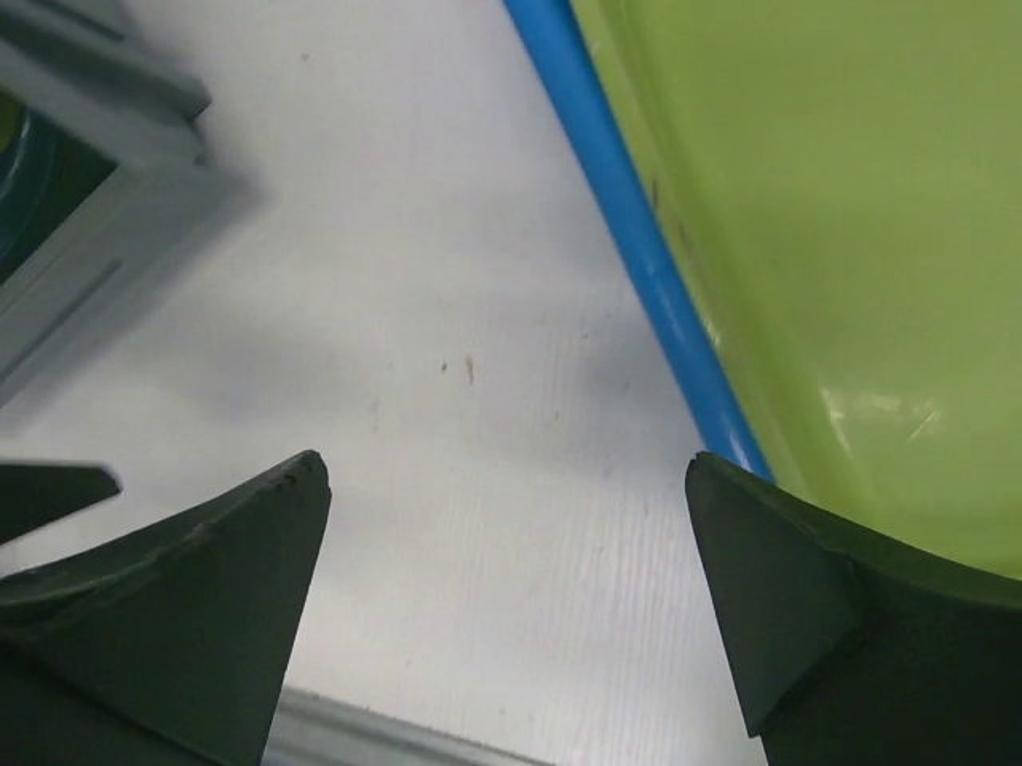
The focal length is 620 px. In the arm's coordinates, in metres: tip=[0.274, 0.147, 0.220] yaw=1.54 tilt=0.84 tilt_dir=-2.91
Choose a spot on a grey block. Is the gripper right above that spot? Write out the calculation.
Grey block: pixel (112, 192)
Going straight down, the gripper lands at: (615, 392)
Error right in the picture ≈ -0.246 m
Error up in the picture ≈ 0.104 m
Picture right, in the arm's axes = (cos(yaw), sin(yaw)) = (cos(1.54), sin(1.54)) = (0.031, 1.000)
Picture up, in the arm's axes = (-sin(yaw), cos(yaw)) = (-1.000, 0.031)
Move = error right * picture right + error up * picture up = -0.246 * (0.031, 1.000) + 0.104 * (-1.000, 0.031) = (-0.112, -0.243) m
Goal = tip + move = (0.274, 0.147) + (-0.112, -0.243) = (0.162, -0.096) m
Distance to move = sqrt((-0.112)^2 + (-0.243)^2) = 0.268 m
Lined up (within 0.02 m)? 0.268 >= 0.02, so no
